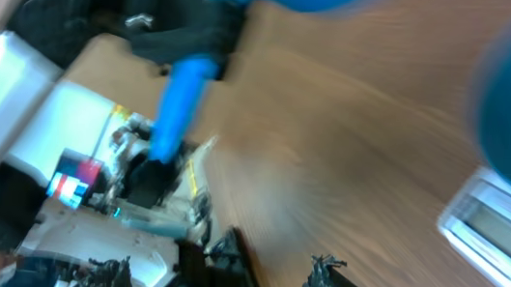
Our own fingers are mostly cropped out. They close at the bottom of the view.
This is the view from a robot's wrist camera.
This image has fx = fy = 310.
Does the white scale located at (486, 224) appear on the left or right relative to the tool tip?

Easy: right.

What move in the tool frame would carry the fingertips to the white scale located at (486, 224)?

Shift 22.4 cm right, 8.7 cm down and 14.8 cm forward.

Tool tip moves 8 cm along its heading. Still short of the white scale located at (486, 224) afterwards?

Yep

